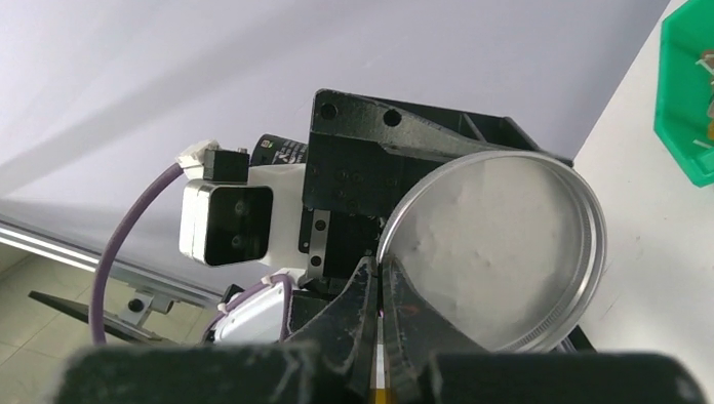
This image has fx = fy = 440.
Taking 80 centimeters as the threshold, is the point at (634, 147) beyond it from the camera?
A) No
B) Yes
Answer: A
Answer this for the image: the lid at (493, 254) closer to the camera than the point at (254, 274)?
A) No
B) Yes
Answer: B
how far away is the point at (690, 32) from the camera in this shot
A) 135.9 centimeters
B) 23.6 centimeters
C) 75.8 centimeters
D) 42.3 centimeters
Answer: D
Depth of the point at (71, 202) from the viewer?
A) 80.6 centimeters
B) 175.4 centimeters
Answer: A
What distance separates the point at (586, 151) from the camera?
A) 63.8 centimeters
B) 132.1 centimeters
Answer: A
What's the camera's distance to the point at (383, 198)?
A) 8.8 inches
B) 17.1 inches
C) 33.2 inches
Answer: A
